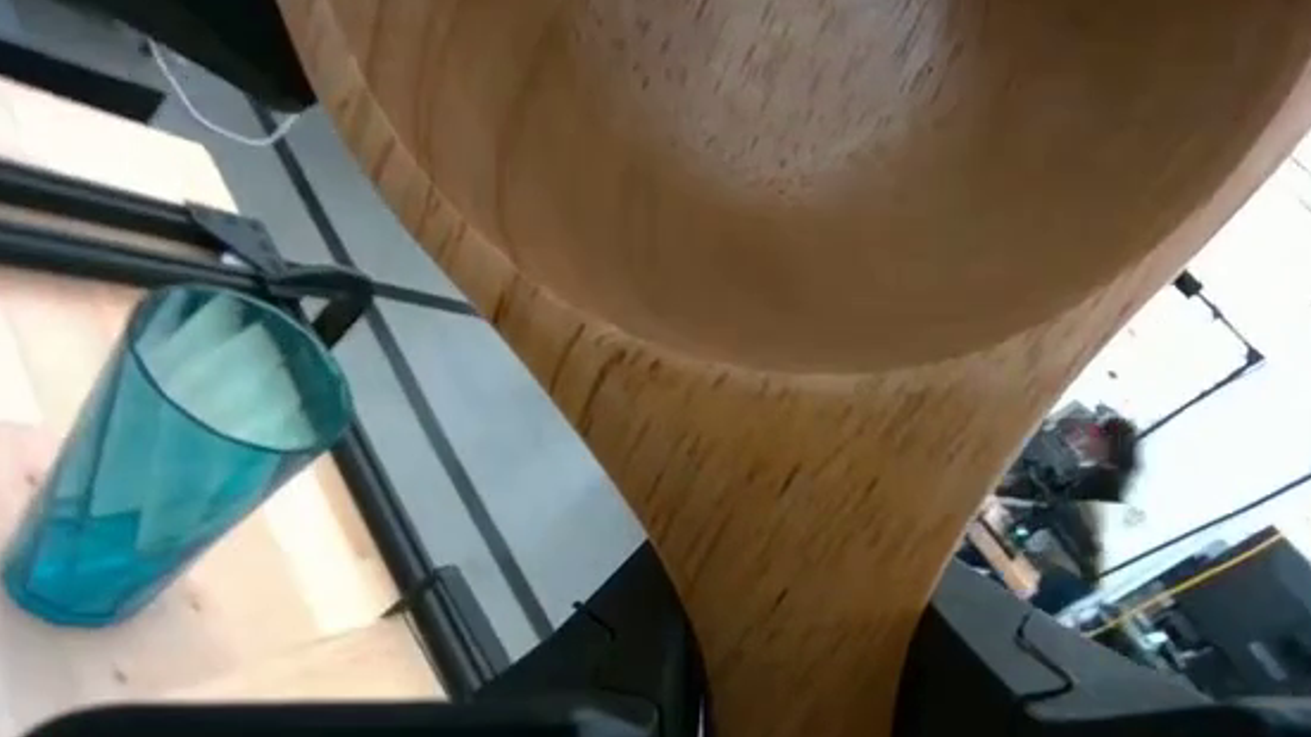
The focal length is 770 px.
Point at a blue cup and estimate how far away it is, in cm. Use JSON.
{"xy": [267, 407], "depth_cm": 35.4}
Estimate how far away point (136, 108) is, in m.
0.623
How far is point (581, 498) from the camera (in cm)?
236.0
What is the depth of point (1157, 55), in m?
0.082
